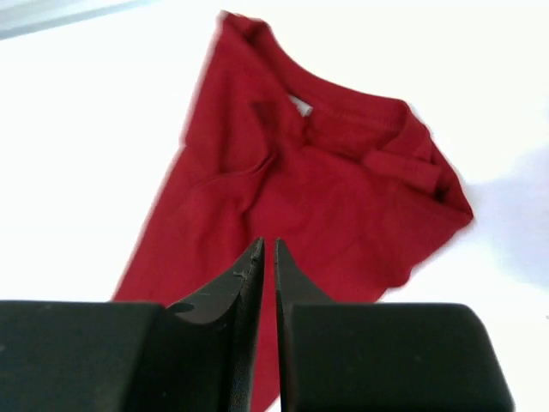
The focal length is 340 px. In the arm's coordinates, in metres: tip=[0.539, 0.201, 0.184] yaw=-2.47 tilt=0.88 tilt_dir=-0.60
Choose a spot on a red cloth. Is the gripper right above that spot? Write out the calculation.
Red cloth: at (349, 180)
Going straight down, the gripper lands at: (335, 218)
Gap right in the picture ≈ 0.011 m
Gap up in the picture ≈ 0.032 m
Picture right, in the arm's axes = (cos(yaw), sin(yaw)) = (cos(-2.47), sin(-2.47)) = (-0.783, -0.622)
Picture up, in the arm's axes = (-sin(yaw), cos(yaw)) = (0.622, -0.783)
Move = gap right * picture right + gap up * picture up = 0.011 * (-0.783, -0.622) + 0.032 * (0.622, -0.783) = (0.011, -0.032) m
Goal = tip + move = (0.539, 0.201) + (0.011, -0.032) = (0.550, 0.169) m
Length of the move = sqrt(0.011^2 + (-0.032)^2) = 0.034 m
Lined up (within 0.02 m)? 0.034 >= 0.02, so no
